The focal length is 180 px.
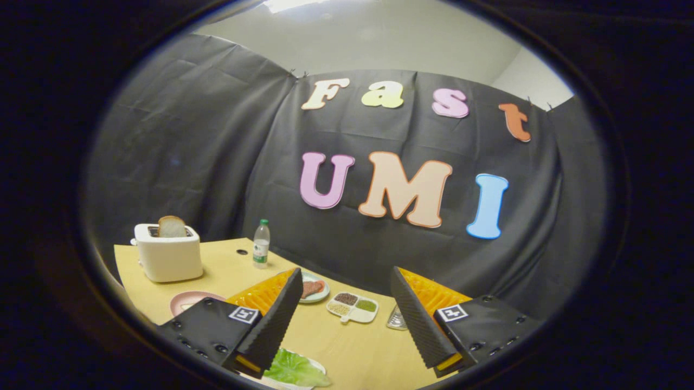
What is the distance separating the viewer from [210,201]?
76.3cm

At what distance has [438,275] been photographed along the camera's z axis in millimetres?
611

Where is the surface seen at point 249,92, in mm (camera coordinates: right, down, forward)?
(-652, -798, 766)

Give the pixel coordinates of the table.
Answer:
[347, 346]

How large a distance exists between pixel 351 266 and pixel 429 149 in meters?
0.676

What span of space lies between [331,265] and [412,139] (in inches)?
29.76

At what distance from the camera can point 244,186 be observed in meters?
0.944

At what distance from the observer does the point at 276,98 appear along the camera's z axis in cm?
94.9

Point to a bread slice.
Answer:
(172, 226)

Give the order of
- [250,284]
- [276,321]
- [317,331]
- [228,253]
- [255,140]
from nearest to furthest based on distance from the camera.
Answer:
[276,321], [317,331], [250,284], [228,253], [255,140]

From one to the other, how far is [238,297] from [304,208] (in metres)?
0.806

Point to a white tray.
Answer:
(320, 367)

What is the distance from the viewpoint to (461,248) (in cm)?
58.8

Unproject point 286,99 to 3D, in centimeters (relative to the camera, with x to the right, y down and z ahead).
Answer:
(-46.2, -82.5, 98.2)

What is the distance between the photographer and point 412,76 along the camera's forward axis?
685 millimetres

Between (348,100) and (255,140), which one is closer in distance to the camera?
(348,100)

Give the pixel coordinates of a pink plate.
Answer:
(186,300)

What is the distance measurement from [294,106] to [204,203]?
2.829 ft

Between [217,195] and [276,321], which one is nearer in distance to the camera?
[276,321]

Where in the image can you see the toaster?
(168,255)

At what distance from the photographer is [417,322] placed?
71 mm

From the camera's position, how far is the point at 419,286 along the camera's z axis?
0.339 feet
